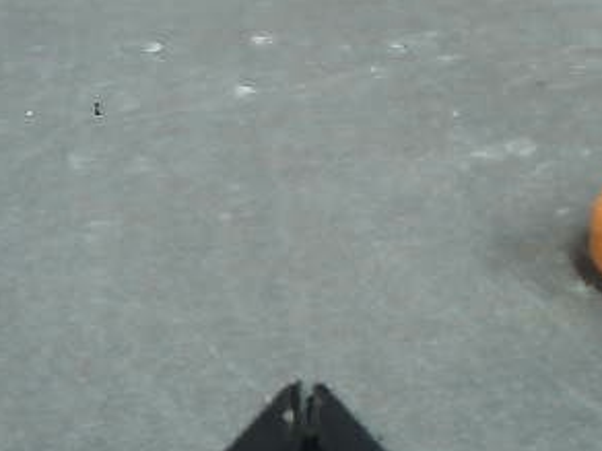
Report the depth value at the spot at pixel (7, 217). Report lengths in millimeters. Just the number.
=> 394
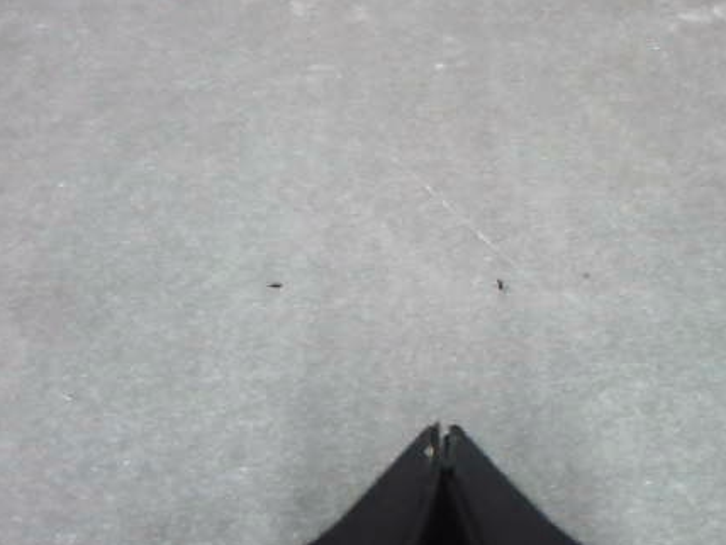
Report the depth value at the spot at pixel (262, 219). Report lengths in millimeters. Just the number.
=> 274
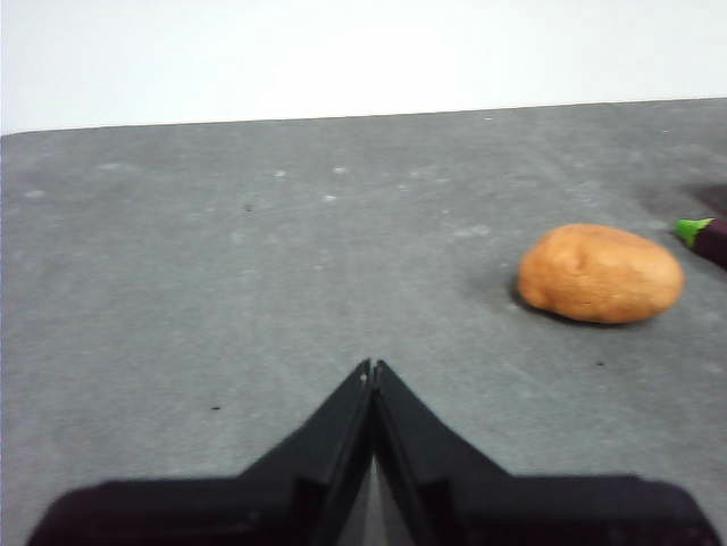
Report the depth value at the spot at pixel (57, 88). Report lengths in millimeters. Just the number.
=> 636
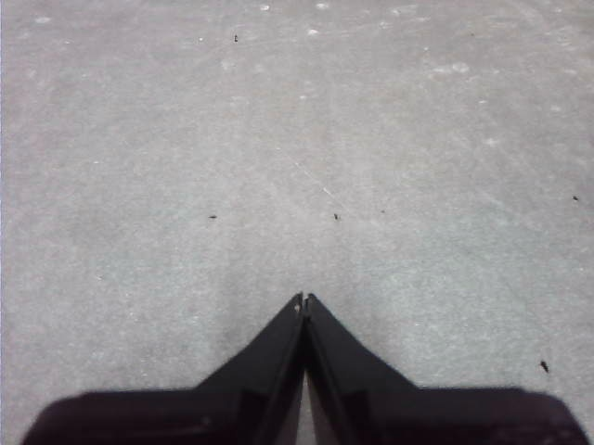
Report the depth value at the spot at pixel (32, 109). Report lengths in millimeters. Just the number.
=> 324
